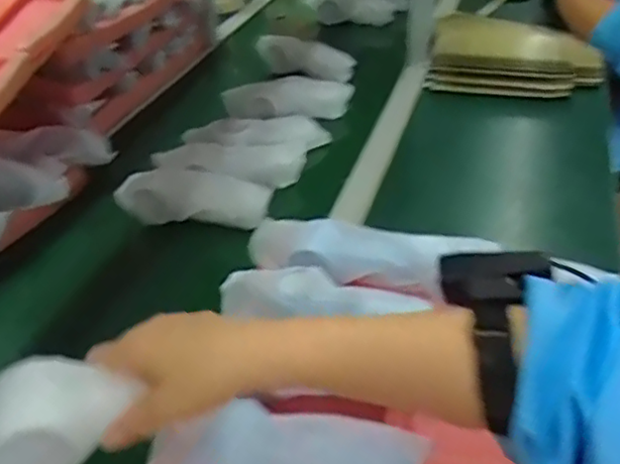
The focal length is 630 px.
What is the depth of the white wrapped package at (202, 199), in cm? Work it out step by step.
Opposite edges: (114, 193), (270, 201)
Actual span ≈ 19.4 cm
Span in pixels = √((270 - 114)² + (201 - 193)²) = 156 px
Distance from the camera = focal length · actual span / span in pixels = 630 · 19.4 / 156 = 78.3 cm
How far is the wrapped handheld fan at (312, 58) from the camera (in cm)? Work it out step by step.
Opposite edges: (256, 51), (356, 63)
Actual span ≈ 18.1 cm
Span in pixels = √((356 - 256)² + (63 - 51)²) = 101 px
Distance from the camera = focal length · actual span / span in pixels = 630 · 18.1 / 101 = 112.9 cm
